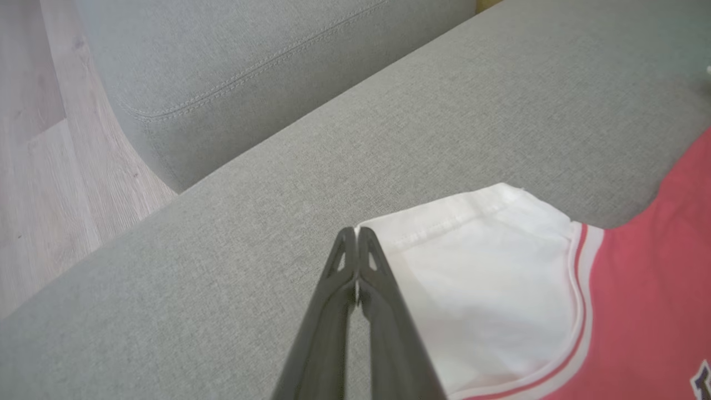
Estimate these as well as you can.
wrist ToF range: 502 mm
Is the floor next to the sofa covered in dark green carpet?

No, it's a light wood-look floor.

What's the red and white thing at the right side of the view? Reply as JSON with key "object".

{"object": "piece of clothing"}

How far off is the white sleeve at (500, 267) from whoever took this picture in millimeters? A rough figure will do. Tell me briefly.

Close to 144 mm.

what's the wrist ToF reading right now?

502 mm

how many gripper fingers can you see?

two

